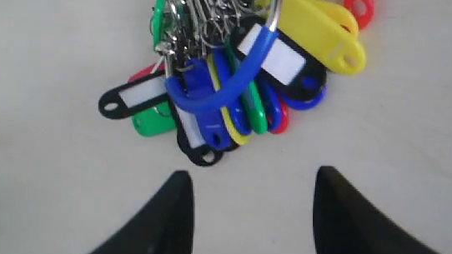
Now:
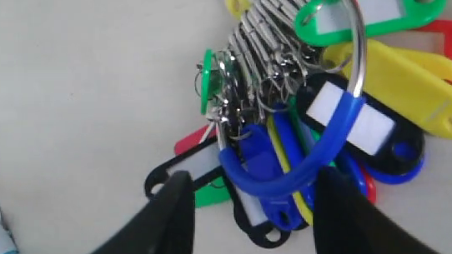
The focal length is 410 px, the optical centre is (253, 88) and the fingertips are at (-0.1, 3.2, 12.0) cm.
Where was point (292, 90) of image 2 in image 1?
[229, 31]
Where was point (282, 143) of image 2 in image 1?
[218, 74]
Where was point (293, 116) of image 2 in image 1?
[229, 54]
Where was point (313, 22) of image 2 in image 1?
out of view
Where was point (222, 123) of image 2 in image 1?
[169, 56]
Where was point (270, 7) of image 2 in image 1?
out of view
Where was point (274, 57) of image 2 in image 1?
[217, 2]
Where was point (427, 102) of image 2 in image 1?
[327, 42]
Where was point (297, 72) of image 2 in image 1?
[234, 15]
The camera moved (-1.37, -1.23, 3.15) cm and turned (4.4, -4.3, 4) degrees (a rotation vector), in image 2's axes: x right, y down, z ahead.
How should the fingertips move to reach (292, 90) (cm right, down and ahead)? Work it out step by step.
Same point in image 1: (229, 31)
Lens distortion: small
Corrected for the turn = (229, 31) rotated by (-4.4, 4.3, -4) degrees = (257, 64)
Disparity in x = 257 - 292 = -35 px
Pixels from centre = 257 - 253 = 4 px
Depth = (focal length * move right - pixels from centre * move ahead) / disparity = (410 * (-1.37) - 4 * 3.15) / (-35) = (-561.7 - 12.6) / (-35) = -574.3 / (-35) = 16.4 cm
Right of the camera = (x - centre x) * depth / focal length = (292 - 253) * 16.4 / 410 = 1.6 cm
Down from the camera = (y - centre y) * depth / focal length = (90 - 88) * 16.4 / 410 = 0.1 cm
Offset = (right, down, depth) - fingertips = (1.6, 0.1, 16.4) - (-0.1, 3.2, 12.0) = (1.7, -3.1, 4.4) cm
If I closed now, would that point be between the fingertips? no
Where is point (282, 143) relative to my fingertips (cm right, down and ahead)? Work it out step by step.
Same point in image 1: (218, 74)
Lens distortion: small
Corrected for the turn = (218, 74) rotated by (-4.4, 4.3, -4) degrees = (249, 107)
Disparity in y = 107 - 143 = -36 px
Pixels from centre = 107 - 88 = 19 px
Depth = (focal length * move down - pixels from centre * move ahead) / disparity = (410 * (-1.23) - 19 * 3.15) / (-36) = (-504.3 - 59.85) / (-36) = -564.15 / (-36) = 15.7 cm
Right of the camera = (x - centre x) * depth / focal length = (282 - 253) * 15.7 / 410 = 1.1 cm
Down from the camera = (y - centre y) * depth / focal length = (143 - 88) * 15.7 / 410 = 2.1 cm
Offset = (right, down, depth) - fingertips = (1.1, 2.1, 15.7) - (-0.1, 3.2, 12.0) = (1.2, -1.1, 3.7) cm
If I closed now, would that point be between the fingertips? no
